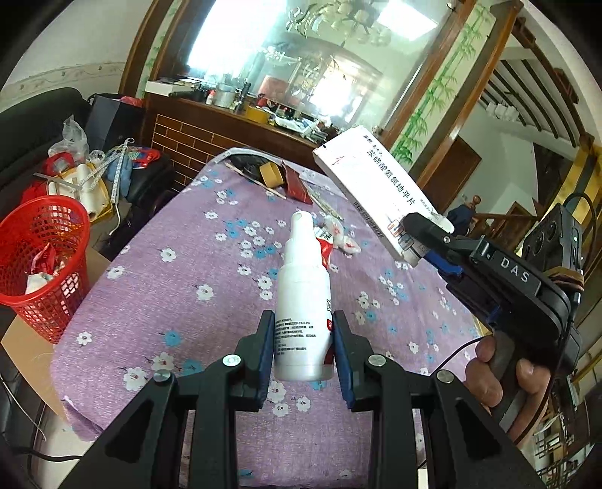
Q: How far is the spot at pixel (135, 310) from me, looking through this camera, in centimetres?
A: 21.3 centimeters.
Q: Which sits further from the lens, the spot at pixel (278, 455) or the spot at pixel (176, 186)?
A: The spot at pixel (176, 186).
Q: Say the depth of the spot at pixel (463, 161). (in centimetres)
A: 362.1 centimeters.
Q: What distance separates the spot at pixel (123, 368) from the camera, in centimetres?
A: 16.0 centimeters.
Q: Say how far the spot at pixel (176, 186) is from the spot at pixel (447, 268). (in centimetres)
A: 123.7 centimeters.
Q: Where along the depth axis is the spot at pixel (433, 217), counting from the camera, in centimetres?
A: 16.8 centimeters.
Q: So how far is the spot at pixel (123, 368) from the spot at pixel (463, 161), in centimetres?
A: 542.9 centimeters.
